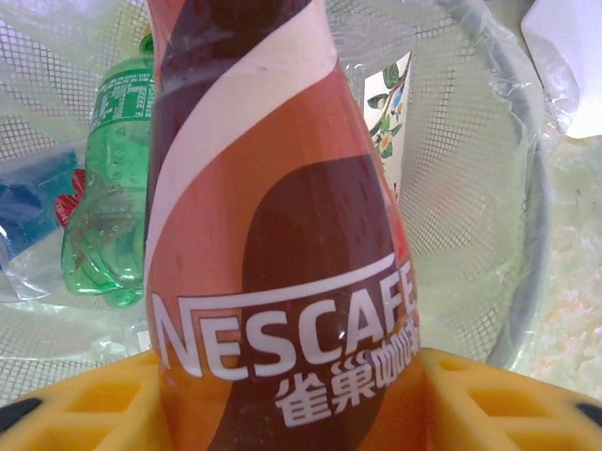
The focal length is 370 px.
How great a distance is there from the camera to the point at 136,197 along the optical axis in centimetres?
14.8

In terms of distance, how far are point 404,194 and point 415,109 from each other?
57 millimetres

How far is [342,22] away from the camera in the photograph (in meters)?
0.192

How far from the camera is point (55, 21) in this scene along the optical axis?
17.6 centimetres

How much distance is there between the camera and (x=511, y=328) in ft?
0.431

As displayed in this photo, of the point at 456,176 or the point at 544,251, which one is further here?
the point at 456,176

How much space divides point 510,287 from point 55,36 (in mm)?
236

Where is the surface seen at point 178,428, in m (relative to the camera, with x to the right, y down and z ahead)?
(-0.022, 0.036, 0.065)

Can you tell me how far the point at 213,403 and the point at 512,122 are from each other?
15.0 centimetres

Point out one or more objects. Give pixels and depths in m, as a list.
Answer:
- green bottle (108,208): 0.145 m
- bin (536,236): 0.138 m

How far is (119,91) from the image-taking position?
0.537 feet

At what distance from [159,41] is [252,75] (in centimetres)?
2.2

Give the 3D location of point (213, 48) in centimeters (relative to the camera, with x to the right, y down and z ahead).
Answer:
(-1.5, -3.0, 6.2)

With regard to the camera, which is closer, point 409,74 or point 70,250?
point 70,250

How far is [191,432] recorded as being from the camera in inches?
2.46

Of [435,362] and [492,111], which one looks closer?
[435,362]

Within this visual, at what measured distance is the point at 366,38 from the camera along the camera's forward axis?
179 mm

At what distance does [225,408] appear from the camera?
60 millimetres
